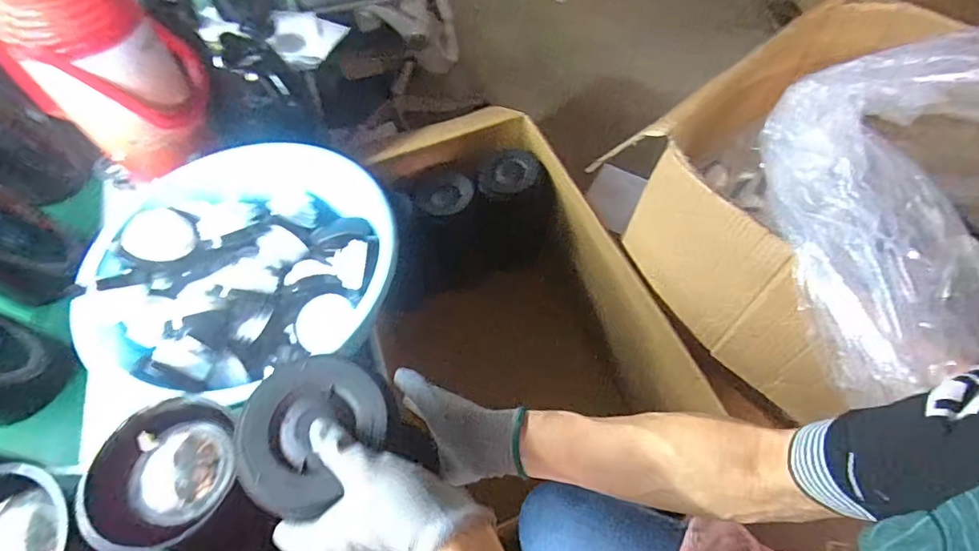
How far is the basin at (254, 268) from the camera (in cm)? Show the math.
Edge pixels: (77, 275), (394, 275)
True span ≈ 40.8 cm
Span in pixels = 394 - 77 = 317 px
Focal length ≈ 490 px
Distance from the camera = focal length · true span / span in pixels = 490 · 40.8 / 317 = 63.1 cm
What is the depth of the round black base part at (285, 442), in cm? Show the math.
Edge pixels: (364, 368), (250, 499)
True span ≈ 13.5 cm
Span in pixels = √((364 - 250)² + (499 - 368)²) = 174 px
Distance from the camera = focal length · true span / span in pixels = 490 · 13.5 / 174 = 38.0 cm
